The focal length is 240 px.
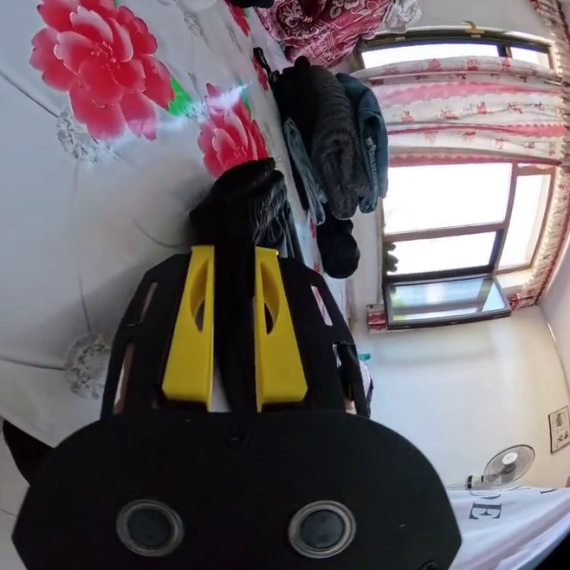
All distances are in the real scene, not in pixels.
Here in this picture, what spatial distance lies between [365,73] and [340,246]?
1618 millimetres

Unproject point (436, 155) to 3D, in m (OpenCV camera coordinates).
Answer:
(1.580, -1.201, 1.999)

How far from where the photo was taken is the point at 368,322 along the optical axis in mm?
3080

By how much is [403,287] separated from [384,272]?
327 millimetres

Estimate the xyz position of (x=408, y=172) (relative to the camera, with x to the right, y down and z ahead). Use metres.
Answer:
(1.346, -1.109, 2.248)

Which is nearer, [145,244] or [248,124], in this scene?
[145,244]

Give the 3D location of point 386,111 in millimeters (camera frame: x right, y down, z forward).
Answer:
(974, -1464, 1726)

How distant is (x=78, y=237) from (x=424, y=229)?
10.201 feet

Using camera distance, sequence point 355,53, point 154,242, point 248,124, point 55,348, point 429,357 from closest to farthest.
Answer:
point 55,348
point 154,242
point 248,124
point 355,53
point 429,357

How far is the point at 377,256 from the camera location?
276.4cm

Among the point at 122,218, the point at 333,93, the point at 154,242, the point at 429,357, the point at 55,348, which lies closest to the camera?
the point at 55,348

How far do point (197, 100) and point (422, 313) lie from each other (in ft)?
10.959

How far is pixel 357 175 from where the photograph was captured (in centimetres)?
62.0

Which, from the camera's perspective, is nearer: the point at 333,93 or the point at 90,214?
the point at 90,214

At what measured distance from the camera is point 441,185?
225.2cm

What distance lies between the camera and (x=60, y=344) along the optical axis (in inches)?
3.38

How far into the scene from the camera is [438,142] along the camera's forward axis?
1882mm

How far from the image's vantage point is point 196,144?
206mm

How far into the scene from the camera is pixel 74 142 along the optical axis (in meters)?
0.085

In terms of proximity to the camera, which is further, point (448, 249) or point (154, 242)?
point (448, 249)

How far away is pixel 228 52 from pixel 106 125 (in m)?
0.324

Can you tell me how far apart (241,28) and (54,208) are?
570 millimetres

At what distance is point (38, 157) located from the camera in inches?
2.60
